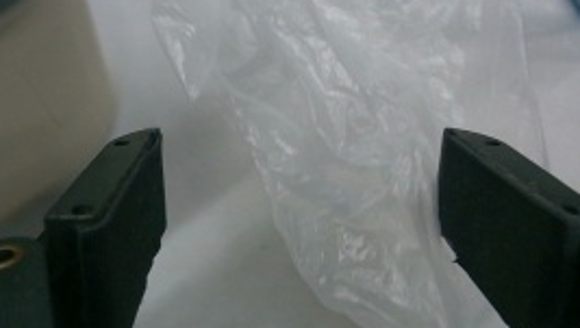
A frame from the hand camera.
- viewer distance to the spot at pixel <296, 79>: 161 millimeters
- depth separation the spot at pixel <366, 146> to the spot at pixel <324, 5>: 30 millimeters
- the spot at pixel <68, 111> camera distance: 124 millimeters
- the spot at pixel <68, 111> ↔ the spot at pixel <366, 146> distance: 87 millimeters
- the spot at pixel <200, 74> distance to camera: 166 millimeters
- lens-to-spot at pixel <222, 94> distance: 163 millimeters
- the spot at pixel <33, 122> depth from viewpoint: 115 millimeters
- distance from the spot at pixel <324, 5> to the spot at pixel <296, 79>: 38 millimeters
